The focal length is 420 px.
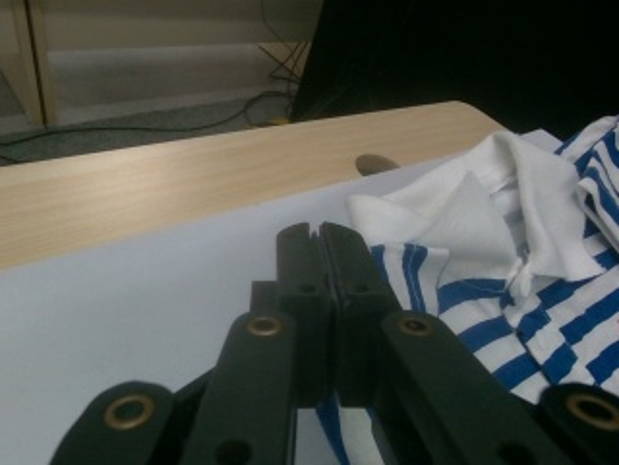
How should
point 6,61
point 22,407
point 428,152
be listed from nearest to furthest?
point 22,407 → point 428,152 → point 6,61

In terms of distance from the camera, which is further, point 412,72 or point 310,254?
point 412,72

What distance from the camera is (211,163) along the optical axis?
0.314 meters

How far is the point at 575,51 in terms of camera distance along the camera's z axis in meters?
0.888

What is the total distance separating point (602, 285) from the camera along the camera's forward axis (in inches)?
8.46

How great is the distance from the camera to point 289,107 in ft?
5.638

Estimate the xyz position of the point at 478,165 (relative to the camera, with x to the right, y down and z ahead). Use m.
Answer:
(0.083, -0.033, 0.214)

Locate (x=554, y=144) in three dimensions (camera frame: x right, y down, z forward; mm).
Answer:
(264, -96, 476)

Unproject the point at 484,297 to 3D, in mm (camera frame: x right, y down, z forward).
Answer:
(73, 27, 183)

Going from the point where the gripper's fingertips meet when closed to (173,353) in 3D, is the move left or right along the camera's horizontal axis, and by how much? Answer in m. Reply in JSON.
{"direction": "left", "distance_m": 0.060}

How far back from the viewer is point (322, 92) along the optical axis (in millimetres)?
1333

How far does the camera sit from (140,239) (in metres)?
0.217

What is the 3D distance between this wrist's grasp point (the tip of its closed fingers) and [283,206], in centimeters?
16.0

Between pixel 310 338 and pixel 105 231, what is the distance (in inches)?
7.89

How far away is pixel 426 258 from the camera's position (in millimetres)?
156

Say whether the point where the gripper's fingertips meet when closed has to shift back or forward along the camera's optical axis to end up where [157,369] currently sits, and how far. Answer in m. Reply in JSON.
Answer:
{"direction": "forward", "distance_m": 0.058}

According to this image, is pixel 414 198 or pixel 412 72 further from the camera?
pixel 412 72

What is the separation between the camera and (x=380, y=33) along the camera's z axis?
3.989ft

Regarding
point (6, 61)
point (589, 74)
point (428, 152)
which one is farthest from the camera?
point (6, 61)

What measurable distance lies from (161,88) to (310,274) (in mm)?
1638

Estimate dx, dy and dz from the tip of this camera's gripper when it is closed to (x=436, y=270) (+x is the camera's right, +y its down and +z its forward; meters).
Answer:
(0.048, 0.007, 0.053)

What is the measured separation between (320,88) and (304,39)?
340mm

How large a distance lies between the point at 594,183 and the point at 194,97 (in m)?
1.525

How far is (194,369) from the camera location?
0.177m

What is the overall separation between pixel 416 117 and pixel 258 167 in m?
0.231

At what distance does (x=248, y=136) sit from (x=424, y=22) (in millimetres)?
1065
